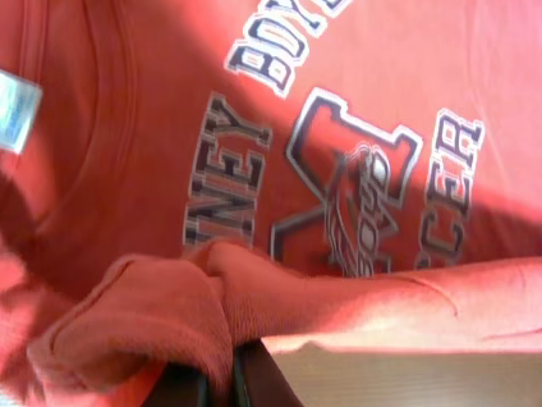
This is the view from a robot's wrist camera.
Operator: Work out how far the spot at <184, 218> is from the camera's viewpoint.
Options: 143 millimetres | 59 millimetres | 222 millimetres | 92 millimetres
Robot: 222 millimetres
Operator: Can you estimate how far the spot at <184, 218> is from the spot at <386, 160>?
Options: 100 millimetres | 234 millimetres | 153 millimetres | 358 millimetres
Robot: 153 millimetres
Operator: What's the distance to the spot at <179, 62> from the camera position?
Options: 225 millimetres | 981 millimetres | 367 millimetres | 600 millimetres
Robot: 225 millimetres
